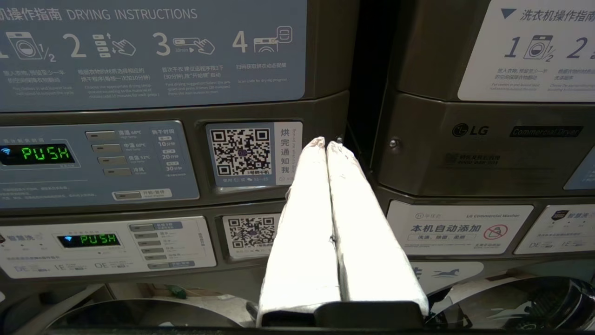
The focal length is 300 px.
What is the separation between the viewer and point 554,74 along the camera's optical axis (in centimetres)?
28.8

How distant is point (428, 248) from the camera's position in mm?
455

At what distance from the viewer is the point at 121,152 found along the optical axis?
1.022 feet

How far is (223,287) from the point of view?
1.605 ft

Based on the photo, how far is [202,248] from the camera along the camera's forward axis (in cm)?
42.0

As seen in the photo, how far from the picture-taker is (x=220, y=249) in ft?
1.406

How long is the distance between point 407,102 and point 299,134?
12.2cm

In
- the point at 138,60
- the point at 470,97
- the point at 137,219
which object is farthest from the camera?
the point at 137,219

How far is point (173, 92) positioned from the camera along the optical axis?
278mm

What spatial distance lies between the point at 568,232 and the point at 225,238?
49.4 centimetres

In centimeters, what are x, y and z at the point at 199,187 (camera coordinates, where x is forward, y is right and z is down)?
(35.3, -11.1, 1.9)

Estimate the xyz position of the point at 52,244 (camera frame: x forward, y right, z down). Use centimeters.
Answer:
(38.8, -31.0, 9.4)

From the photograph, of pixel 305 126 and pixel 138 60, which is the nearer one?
pixel 138 60

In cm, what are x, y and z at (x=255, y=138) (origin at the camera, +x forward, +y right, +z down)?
(32.3, -4.3, -3.4)

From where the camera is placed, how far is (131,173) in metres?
0.329

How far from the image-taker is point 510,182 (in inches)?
14.70

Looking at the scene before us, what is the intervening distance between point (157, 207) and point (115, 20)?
0.205m

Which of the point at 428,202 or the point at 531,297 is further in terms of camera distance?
the point at 531,297

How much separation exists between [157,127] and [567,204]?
1.691 ft

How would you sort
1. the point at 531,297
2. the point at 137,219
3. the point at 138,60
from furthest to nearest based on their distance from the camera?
1. the point at 531,297
2. the point at 137,219
3. the point at 138,60

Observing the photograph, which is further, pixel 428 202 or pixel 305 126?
pixel 428 202

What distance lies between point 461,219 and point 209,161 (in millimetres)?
339

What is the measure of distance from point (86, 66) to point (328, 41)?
0.684 feet
